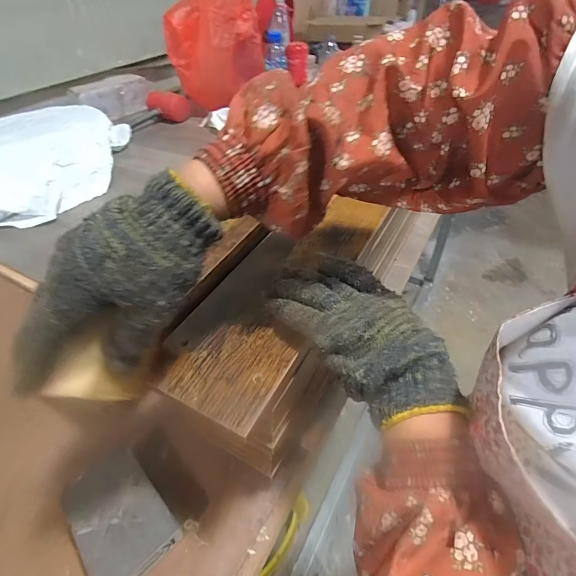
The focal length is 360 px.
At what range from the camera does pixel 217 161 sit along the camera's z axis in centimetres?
20.5

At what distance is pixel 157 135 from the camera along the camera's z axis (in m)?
1.045

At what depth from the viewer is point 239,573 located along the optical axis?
1.007 ft

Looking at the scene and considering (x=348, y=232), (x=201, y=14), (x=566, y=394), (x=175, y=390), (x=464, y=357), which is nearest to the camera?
(x=566, y=394)

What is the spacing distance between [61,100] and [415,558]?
1.367 m

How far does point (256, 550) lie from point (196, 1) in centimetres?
127.7

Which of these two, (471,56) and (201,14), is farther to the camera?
(201,14)

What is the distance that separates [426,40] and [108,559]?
44.1 cm

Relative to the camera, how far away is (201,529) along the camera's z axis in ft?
1.073

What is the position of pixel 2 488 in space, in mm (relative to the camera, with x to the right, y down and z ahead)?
(-290, 203, 356)

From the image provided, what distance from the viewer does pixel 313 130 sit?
8.42 inches

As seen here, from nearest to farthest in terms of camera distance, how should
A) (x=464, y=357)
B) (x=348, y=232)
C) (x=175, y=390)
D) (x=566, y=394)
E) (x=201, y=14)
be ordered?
1. (x=566, y=394)
2. (x=175, y=390)
3. (x=348, y=232)
4. (x=201, y=14)
5. (x=464, y=357)

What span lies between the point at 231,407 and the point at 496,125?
235 millimetres

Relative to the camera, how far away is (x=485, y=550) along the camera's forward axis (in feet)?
0.604

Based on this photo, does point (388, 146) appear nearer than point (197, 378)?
Yes

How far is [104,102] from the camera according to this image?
1140mm

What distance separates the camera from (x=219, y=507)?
1.118ft

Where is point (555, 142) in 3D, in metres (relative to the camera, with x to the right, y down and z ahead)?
(0.145, -0.079, 0.201)

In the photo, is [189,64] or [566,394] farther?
[189,64]

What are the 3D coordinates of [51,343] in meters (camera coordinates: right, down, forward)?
(-0.131, 0.030, 0.193)

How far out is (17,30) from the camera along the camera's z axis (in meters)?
1.049

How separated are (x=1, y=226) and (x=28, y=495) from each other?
55.9 cm

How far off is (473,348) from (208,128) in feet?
4.642
